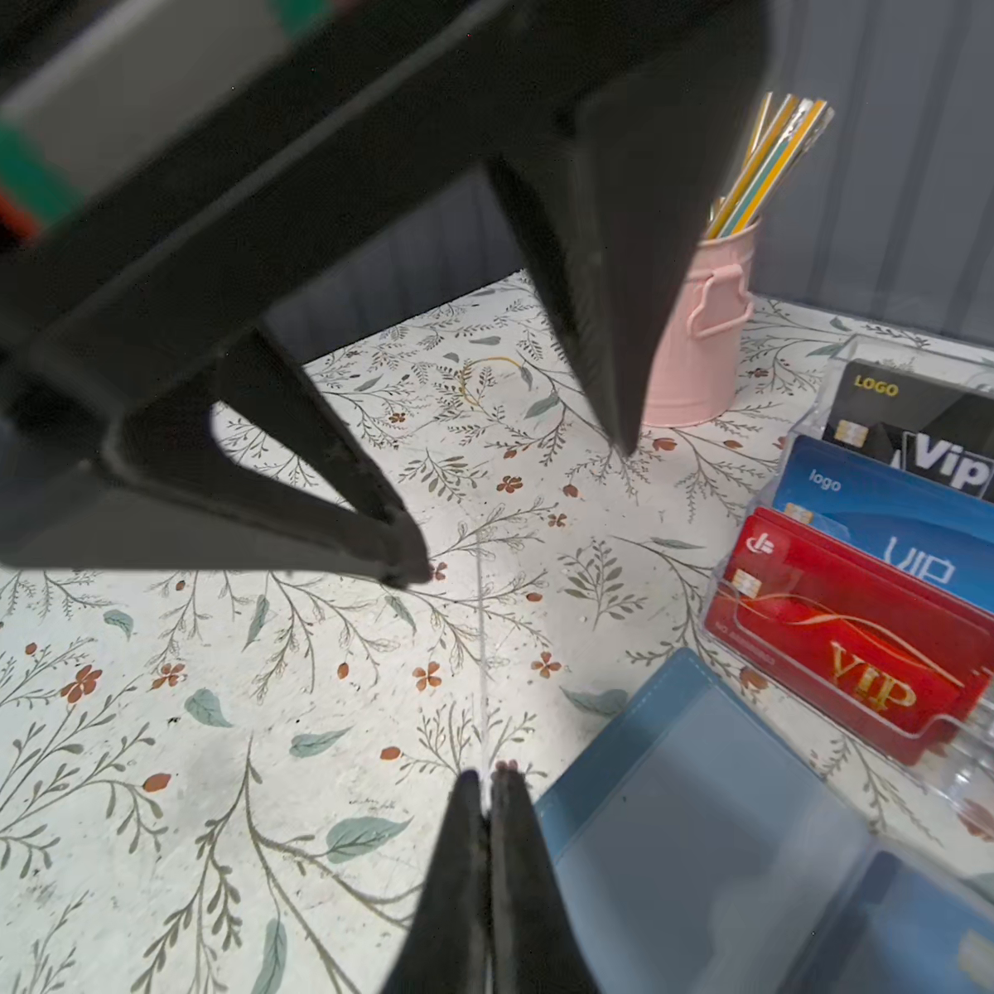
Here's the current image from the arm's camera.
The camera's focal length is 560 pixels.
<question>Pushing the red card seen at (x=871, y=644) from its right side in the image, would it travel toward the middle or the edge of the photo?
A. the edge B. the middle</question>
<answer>B</answer>
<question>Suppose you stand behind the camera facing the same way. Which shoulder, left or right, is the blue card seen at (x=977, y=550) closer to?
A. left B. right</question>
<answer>B</answer>
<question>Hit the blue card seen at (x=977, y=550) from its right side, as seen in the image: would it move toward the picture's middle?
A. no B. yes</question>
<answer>B</answer>
